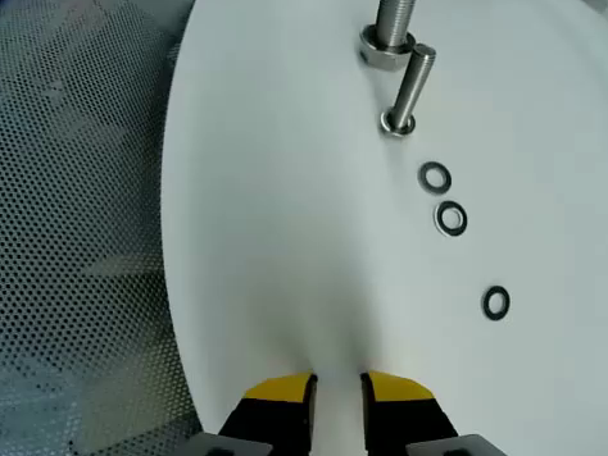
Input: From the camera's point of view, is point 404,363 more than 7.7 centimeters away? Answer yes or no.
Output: yes
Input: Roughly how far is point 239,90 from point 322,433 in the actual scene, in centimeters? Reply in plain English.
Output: About 20.8 centimeters.
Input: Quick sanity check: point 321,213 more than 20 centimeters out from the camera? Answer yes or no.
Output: no
